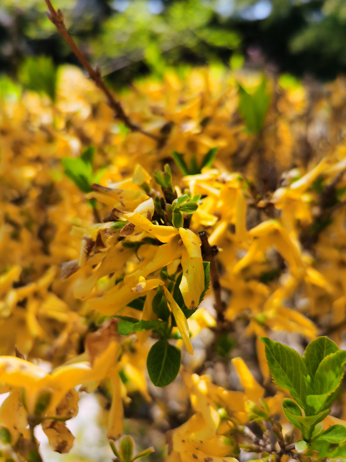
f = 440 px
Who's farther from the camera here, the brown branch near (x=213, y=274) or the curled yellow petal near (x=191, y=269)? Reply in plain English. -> The brown branch lies farther out.
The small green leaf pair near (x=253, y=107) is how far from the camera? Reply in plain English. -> I'd say 222 mm.
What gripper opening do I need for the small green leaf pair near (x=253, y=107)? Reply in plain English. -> About 15 mm, judging by the image.
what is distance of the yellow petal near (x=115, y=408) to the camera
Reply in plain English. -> Looks like 137 mm.
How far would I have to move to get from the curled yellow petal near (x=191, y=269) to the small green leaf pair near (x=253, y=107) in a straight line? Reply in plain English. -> Around 137 mm.
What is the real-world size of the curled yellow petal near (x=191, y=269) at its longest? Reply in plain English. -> Best guess, 20 mm.
